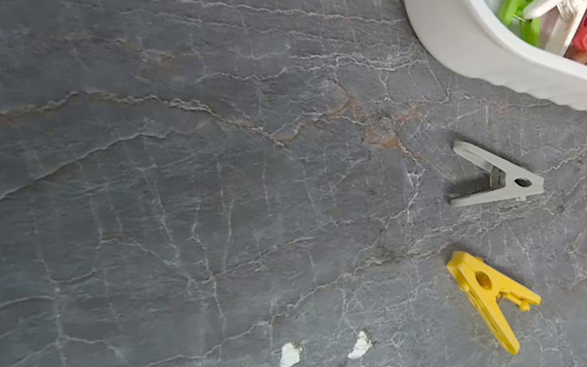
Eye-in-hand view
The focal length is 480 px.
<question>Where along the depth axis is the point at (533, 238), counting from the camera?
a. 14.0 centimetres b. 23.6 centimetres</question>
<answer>b. 23.6 centimetres</answer>
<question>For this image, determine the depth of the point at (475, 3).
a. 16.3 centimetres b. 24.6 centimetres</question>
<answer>a. 16.3 centimetres</answer>
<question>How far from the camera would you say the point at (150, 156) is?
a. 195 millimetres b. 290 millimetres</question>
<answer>a. 195 millimetres</answer>
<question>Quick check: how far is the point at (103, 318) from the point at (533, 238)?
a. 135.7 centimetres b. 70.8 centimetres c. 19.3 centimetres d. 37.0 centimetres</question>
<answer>c. 19.3 centimetres</answer>
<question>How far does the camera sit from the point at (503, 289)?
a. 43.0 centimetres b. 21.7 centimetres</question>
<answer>b. 21.7 centimetres</answer>
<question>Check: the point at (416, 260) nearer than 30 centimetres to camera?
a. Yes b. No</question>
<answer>a. Yes</answer>
